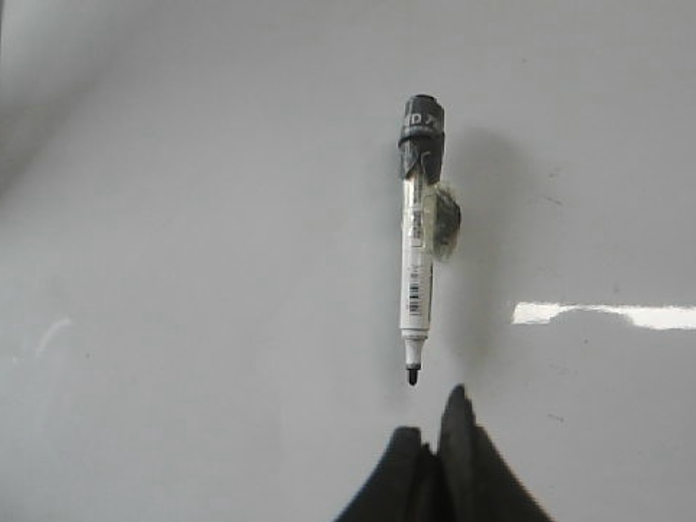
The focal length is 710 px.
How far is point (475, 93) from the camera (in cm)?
36.7
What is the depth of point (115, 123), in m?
0.37
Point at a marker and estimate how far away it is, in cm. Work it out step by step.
Position in the image: (420, 143)
Edges: (421, 96), (421, 360)
Size in the image = 360 - 96 = 264 px
Actual size ~ 12.2 cm
Depth = focal length * actual size / size in the image = 710 * 12.2 / 264 = 32.8 cm
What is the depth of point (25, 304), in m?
0.36
